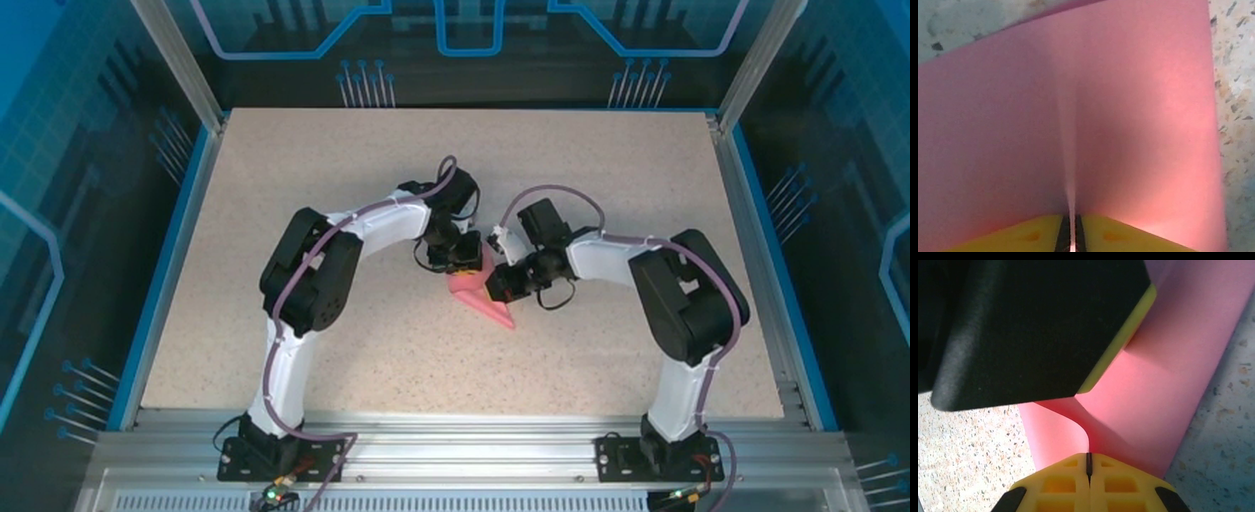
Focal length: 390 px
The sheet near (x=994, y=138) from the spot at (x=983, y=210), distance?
1.7 cm
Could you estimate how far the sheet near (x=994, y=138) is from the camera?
7.5 cm
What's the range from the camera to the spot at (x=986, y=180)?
7.9 cm
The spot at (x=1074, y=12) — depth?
6.9 cm
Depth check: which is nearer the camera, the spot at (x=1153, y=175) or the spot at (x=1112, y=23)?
The spot at (x=1112, y=23)
